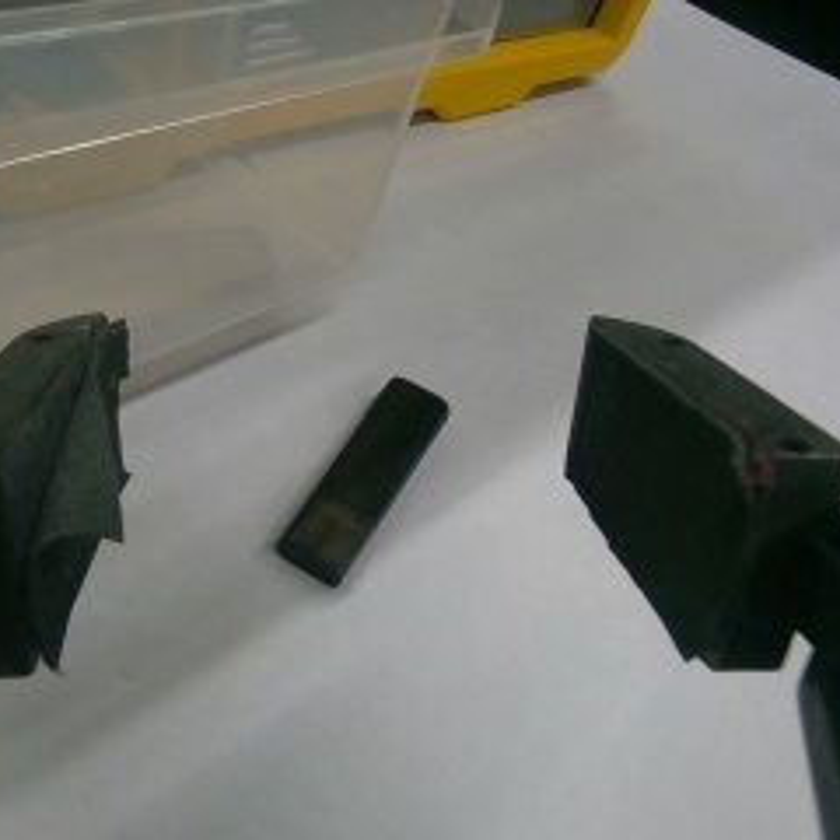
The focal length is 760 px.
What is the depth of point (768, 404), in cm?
8.5
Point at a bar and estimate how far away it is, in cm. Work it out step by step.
Location: (365, 477)
Opposite edges: (334, 459), (392, 497)
Size in the image = sqrt((392 - 334)^2 + (497 - 459)^2) = 69 px
True size: about 1.6 cm
Distance = focal length * true size / size in the image = 760 * 1.6 / 69 = 17.6 cm
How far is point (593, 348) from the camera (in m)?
0.104
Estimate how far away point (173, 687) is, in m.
0.145
